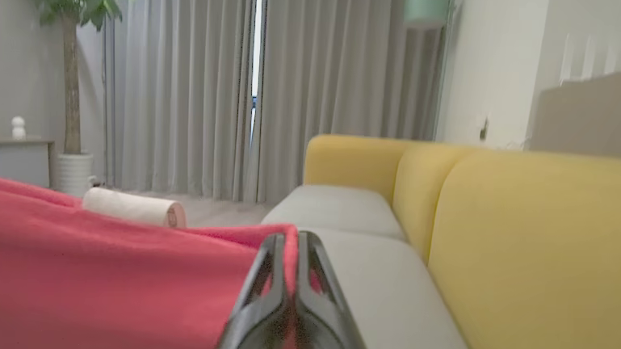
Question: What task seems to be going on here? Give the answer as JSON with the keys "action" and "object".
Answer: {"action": "gripping and moving or folding", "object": "red fabric"}

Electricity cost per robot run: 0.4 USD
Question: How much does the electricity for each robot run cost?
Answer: The electricity for each robot run costs 0.4 USD.

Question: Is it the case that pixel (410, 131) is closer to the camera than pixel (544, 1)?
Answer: no

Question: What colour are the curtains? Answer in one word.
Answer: Grey

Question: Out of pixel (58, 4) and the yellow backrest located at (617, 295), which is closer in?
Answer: the yellow backrest located at (617, 295)

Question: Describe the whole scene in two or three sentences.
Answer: A gripper in the foreground is pinching the edge of a piece of red fabric in a living room. To the right is a sofa with a yellow back and light grey seats, and a pale rolled item sits by the fabric on the left. Behind them are long grey curtains and a tall potted plant.

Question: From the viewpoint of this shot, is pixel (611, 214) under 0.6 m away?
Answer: yes

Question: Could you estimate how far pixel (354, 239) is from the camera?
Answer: 1.18 m

